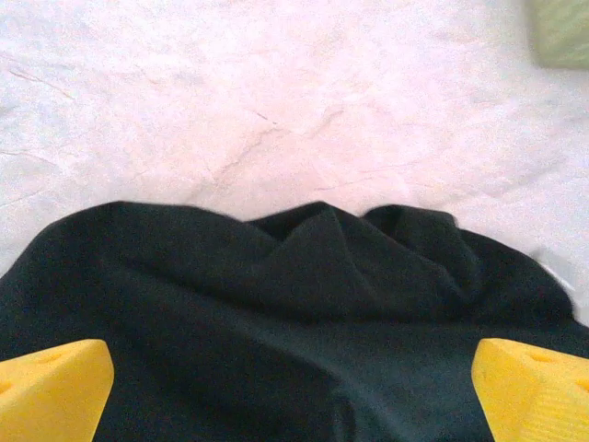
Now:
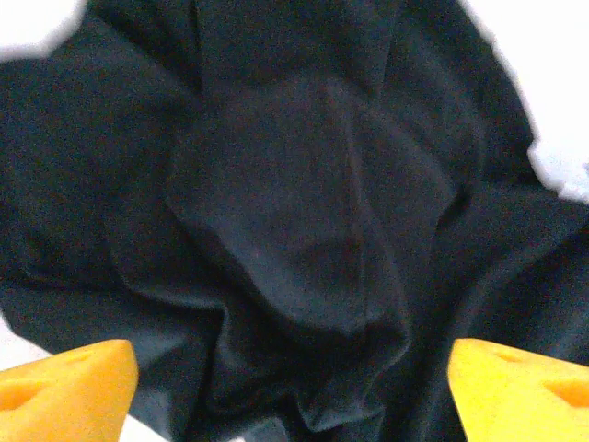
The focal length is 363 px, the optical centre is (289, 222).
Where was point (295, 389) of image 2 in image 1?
out of view
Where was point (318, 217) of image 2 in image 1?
out of view
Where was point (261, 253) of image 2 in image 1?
out of view
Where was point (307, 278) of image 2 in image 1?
out of view
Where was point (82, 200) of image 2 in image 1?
out of view
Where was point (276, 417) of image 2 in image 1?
out of view
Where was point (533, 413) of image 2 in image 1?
on the gripper
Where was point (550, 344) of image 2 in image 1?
out of view
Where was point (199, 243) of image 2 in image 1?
out of view
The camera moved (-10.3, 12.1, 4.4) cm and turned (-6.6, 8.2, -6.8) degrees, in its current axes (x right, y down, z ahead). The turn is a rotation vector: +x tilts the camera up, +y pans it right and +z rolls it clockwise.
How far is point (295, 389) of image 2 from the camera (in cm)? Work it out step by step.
Same point in image 1: out of view, so can't triangulate
Depth by eye ≈ 16.9 cm
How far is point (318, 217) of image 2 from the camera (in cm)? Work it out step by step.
Same point in image 1: out of view, so can't triangulate
Depth by eye ≈ 16.1 cm
